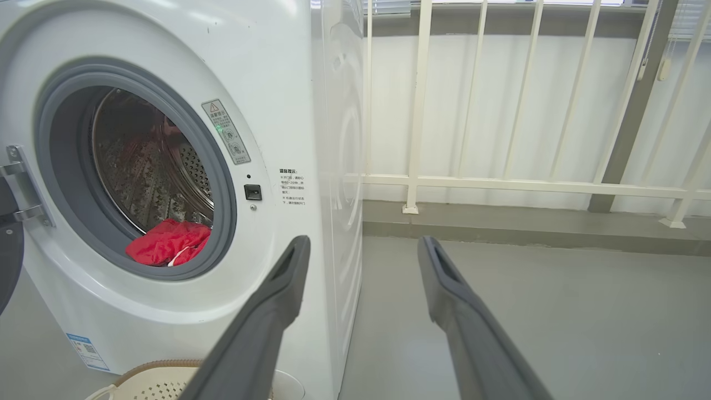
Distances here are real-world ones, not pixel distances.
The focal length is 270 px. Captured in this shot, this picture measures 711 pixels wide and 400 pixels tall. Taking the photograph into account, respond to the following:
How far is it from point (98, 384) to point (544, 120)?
1565 millimetres

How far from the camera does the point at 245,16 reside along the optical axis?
26.5 centimetres

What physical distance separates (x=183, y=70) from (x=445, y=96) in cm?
94.8

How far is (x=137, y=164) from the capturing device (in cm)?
60.9

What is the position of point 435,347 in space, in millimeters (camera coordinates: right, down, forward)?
(190, 350, 633)

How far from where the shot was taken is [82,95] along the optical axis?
364 mm

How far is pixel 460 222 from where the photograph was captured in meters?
1.069

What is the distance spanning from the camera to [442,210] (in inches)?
45.78

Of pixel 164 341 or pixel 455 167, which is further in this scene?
pixel 455 167

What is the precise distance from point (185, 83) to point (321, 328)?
0.372 meters

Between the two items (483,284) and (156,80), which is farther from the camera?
(483,284)

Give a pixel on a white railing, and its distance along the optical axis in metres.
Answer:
[528, 183], 1.051 metres

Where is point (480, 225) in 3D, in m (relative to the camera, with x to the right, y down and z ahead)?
(0.486, 0.103, 1.043)

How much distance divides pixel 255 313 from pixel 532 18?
4.147ft

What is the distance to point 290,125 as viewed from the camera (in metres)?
0.298

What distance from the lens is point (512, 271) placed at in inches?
34.62

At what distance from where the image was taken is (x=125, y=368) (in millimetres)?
530
